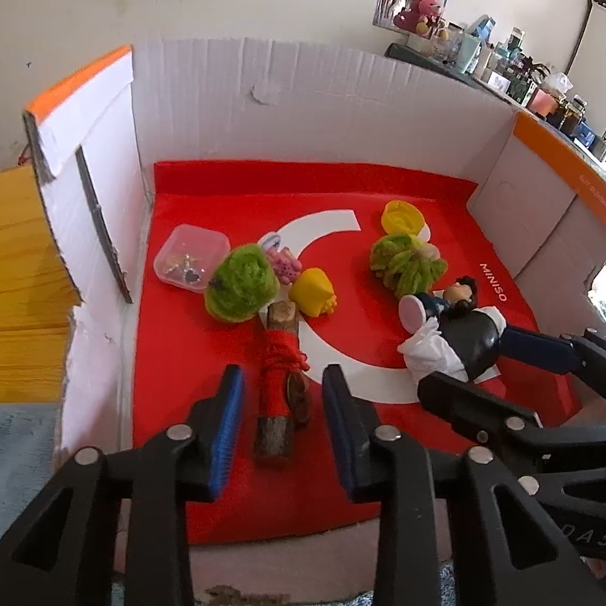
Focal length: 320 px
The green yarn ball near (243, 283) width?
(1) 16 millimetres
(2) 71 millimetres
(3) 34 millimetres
3
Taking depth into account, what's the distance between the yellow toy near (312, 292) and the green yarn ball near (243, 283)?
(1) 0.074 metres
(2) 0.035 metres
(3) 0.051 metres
2
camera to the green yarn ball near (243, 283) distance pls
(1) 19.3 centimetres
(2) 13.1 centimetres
2
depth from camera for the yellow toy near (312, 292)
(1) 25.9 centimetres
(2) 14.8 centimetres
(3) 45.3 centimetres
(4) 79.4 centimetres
2
